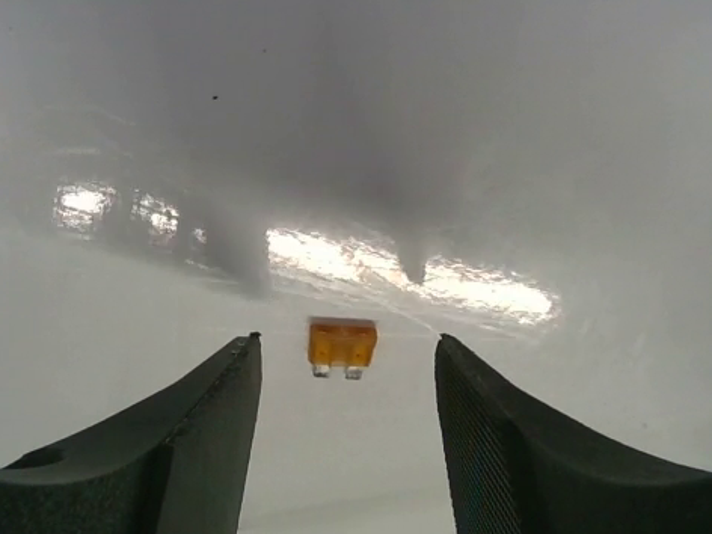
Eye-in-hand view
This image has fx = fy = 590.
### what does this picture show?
a robot gripper's two dark fingers are open around a small orange blade fuse on a glossy pale surface.

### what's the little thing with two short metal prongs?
it's an orange blade fuse.

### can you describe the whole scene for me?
a small orange blade fuse with two metal prongs is lying on a shiny, pale surface. two dark gripper fingers reach in from the bottom corners, one on each side of it. bright light reflects off the surface in a broken band across the middle.

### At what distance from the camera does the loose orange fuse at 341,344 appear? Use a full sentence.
The loose orange fuse at 341,344 sits 6.7 inches from the camera.

